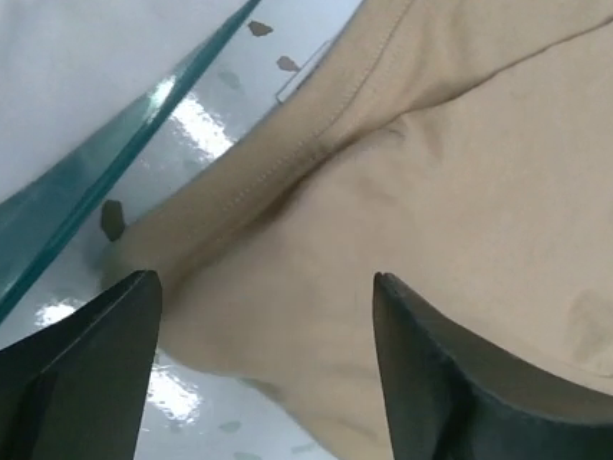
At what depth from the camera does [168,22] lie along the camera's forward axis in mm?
93

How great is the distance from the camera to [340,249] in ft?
0.748

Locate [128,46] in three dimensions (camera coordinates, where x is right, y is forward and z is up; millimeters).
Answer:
(-30, 91, 31)

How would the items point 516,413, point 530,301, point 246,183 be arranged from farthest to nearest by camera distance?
1. point 530,301
2. point 246,183
3. point 516,413

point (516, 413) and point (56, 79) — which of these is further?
point (56, 79)

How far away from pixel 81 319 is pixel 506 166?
207 millimetres

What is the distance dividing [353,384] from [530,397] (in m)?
0.179

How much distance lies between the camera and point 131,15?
91 millimetres

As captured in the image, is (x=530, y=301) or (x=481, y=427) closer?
(x=481, y=427)

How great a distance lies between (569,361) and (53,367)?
292mm

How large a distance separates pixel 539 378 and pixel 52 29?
0.306 ft

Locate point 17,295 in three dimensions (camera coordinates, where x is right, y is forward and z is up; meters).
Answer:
(-0.092, 0.177, -0.021)

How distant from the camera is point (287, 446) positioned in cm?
23.7

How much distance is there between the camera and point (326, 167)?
216 millimetres

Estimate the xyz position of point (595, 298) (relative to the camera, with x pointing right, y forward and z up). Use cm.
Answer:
(15.6, 30.8, -3.6)

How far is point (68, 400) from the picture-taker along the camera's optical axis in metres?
0.090

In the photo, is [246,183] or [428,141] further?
[428,141]

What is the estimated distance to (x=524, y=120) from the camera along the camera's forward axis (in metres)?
0.256

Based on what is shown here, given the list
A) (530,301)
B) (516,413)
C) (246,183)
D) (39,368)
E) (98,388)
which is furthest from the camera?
(530,301)

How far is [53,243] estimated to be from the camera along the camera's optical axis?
0.178m

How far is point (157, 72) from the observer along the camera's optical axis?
0.307 ft

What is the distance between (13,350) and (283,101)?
0.443ft

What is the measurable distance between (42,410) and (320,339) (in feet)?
0.523
